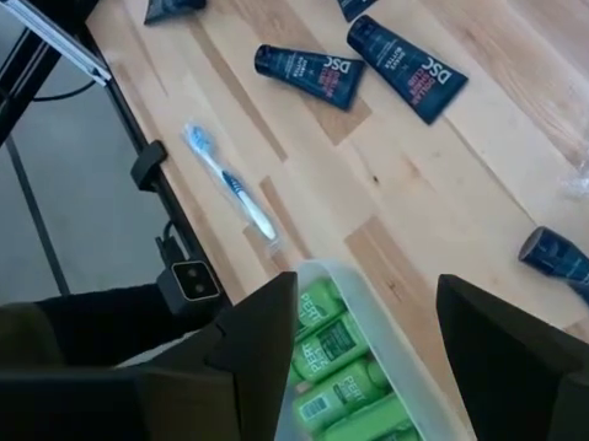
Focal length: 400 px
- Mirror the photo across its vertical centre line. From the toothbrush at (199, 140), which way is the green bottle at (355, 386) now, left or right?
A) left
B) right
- A
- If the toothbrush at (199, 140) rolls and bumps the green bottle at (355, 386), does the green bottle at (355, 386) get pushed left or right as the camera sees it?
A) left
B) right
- B
